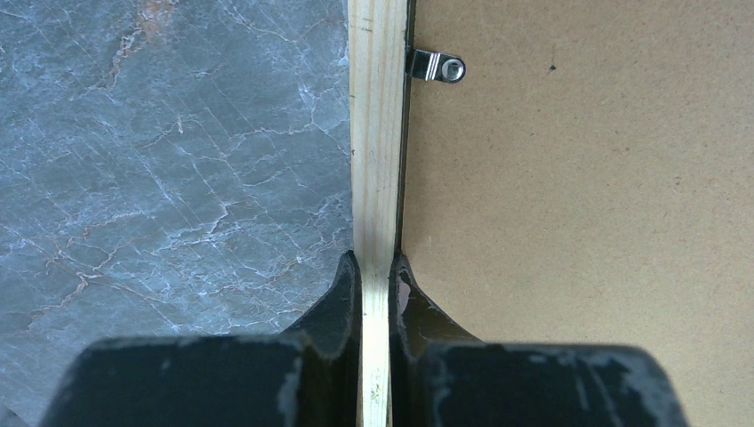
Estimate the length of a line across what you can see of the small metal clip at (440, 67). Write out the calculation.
Physical size ≈ 1.8 cm
Endpoints: (407, 62), (465, 71)
Size in pixels = √((465 − 407)² + (71 − 62)²) = 59 px
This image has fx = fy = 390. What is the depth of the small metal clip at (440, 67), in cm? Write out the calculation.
Depth = focal length × physical size ÷ size in pixels = 390 × 1.8 ÷ 59 = 11.9 cm
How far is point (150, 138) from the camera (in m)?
0.15
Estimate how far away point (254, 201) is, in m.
0.16
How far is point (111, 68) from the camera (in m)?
0.13
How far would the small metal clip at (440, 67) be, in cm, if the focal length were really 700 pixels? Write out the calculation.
Depth = focal length × physical size ÷ size in pixels = 700 × 1.8 ÷ 59 = 21.4 cm
